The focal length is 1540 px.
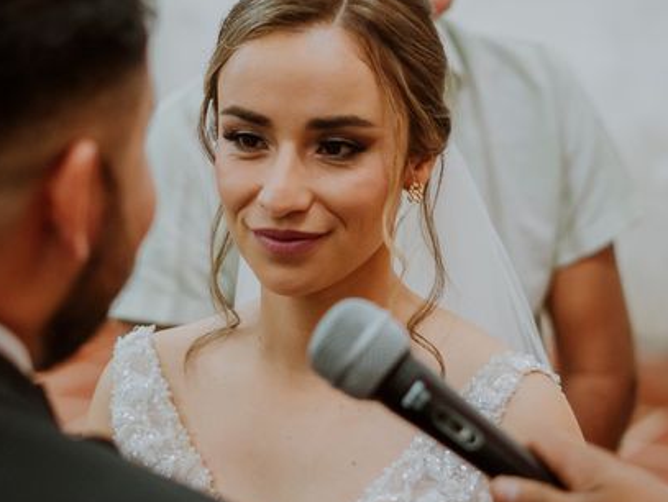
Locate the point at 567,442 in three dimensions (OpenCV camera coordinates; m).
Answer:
(0.23, 0.19, 1.53)

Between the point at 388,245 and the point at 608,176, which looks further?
the point at 608,176

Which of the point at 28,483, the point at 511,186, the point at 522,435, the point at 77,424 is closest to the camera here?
the point at 28,483

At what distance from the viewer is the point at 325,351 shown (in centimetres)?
146

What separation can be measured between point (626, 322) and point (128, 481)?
6.89 ft

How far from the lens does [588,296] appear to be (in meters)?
3.17

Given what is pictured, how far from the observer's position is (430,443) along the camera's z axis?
2.19 m

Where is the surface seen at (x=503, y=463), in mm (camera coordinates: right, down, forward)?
(157, 198, 1450)

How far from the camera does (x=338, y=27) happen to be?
2197 mm

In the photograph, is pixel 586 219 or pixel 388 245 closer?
pixel 388 245

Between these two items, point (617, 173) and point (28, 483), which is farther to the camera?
point (617, 173)

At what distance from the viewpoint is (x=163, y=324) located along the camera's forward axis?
3.04 m

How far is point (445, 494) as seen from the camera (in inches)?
84.4

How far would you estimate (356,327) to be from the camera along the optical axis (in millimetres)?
1450

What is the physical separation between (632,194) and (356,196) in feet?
3.89

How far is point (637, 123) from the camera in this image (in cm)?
568

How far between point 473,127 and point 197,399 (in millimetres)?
1071

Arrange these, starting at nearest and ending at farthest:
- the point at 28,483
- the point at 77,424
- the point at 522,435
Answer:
1. the point at 28,483
2. the point at 522,435
3. the point at 77,424

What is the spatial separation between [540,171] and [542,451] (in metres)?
1.72

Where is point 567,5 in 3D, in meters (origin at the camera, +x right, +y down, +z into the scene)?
(0.86, -0.90, 5.71)

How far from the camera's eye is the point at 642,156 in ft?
18.7

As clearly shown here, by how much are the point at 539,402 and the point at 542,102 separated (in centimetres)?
120

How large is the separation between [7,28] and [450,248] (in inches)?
60.0
